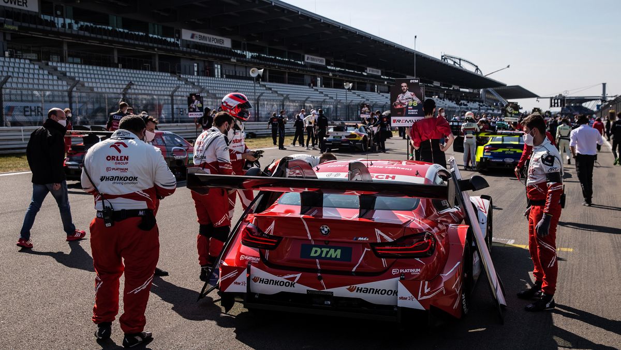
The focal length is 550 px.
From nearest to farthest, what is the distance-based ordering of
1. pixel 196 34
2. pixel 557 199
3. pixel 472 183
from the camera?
pixel 472 183 < pixel 557 199 < pixel 196 34

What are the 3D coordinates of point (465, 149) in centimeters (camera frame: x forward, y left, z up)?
(1730, -491, 82)

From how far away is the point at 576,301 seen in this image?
16.6ft

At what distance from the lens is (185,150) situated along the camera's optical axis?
47.2ft

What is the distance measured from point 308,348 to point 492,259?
339cm

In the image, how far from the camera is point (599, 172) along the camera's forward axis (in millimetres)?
17406

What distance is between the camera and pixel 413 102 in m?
13.8

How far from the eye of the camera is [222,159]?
19.0 ft

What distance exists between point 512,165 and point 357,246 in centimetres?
1297

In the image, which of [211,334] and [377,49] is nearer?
[211,334]

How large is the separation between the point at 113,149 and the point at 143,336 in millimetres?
1404

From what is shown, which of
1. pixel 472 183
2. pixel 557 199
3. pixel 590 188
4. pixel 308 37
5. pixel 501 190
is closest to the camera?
pixel 472 183

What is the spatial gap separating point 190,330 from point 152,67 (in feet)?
127

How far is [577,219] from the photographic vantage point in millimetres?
9398

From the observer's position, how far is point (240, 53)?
49.1 meters

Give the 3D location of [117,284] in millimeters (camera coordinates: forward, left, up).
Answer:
(4215, 1487, -847)

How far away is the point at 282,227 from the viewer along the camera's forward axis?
405 centimetres

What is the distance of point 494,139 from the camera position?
54.1 feet

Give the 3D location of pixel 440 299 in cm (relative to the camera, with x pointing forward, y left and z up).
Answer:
(381, -91, -87)

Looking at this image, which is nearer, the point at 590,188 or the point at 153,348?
the point at 153,348

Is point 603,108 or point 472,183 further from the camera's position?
point 603,108

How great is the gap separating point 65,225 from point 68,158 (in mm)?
5956

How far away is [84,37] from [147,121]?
2651cm
